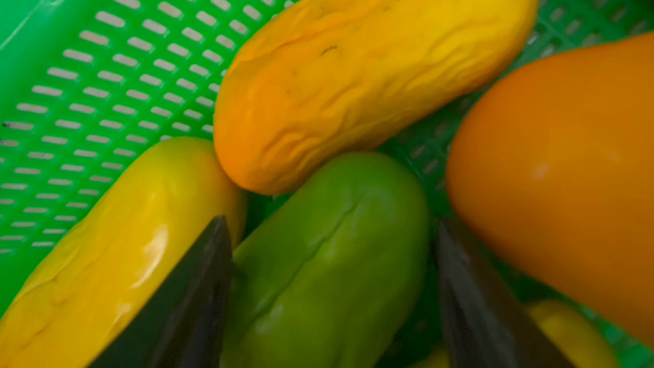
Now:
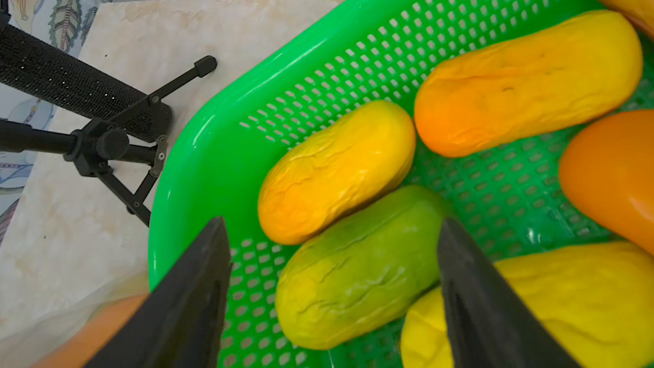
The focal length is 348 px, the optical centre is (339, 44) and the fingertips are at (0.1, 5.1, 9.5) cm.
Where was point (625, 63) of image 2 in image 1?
out of view
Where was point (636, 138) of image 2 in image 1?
[553, 101]
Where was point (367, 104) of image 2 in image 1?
[151, 151]
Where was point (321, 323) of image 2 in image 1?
out of view
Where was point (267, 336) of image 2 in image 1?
out of view
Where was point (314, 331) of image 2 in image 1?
out of view
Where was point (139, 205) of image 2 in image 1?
out of view
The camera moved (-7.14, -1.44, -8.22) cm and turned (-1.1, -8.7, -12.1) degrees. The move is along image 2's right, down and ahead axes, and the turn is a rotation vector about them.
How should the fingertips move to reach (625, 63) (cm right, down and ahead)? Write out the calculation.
Match in image 1: out of view, so can't triangulate
Estimated depth ≈ 16.7 cm
Right of the camera = (x - centre x) · depth / focal length = (625 - 339) · 16.7 / 348 = 13.7 cm
Down from the camera = (y - centre y) · depth / focal length = (63 - 44) · 16.7 / 348 = 0.9 cm
Offset = (right, down, depth) - fingertips = (13.7, 0.9, 16.7) - (0.1, 5.1, 9.5) = (13.6, -4.2, 7.2) cm
Between the fingers? no
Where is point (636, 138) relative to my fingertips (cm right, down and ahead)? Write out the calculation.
Match in image 1: (553, 101)
Lens distortion: small, but non-square pixels can throw off triangulation
Estimated depth ≈ 15.1 cm
Right of the camera ≈ 12.9 cm
Down from the camera ≈ 3.8 cm
Offset = (right, down, depth) - fingertips = (12.9, 3.8, 15.1) - (0.1, 5.1, 9.5) = (12.8, -1.3, 5.6) cm
Between the fingers? no
